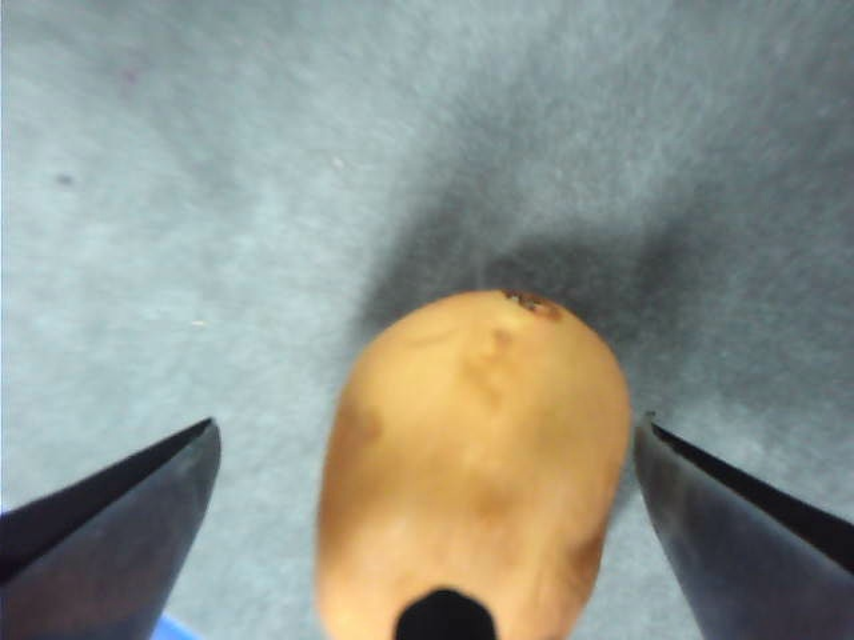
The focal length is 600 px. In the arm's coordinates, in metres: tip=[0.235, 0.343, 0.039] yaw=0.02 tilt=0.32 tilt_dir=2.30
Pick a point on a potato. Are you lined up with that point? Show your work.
Potato: at (478, 440)
Going straight down, the gripper lands at: (436, 434)
Error right in the image: about 0.013 m
Error up in the image: about 0.009 m
Image right, in the arm's axes = (cos(yaw), sin(yaw)) = (cos(0.02), sin(0.02)) = (1.000, 0.020)
Image up, in the arm's axes = (-sin(yaw), cos(yaw)) = (-0.020, 1.000)
Move = error right * image right + error up * image up = 0.013 * (1.000, 0.020) + 0.009 * (-0.020, 1.000) = (0.013, 0.009) m
New position = tip + move = (0.235, 0.343) + (0.013, 0.009) = (0.248, 0.352) m
Distance to move = sqrt(0.013^2 + 0.009^2) = 0.016 m
Lined up (within 0.02 m)? 0.016 < 0.02, so yes
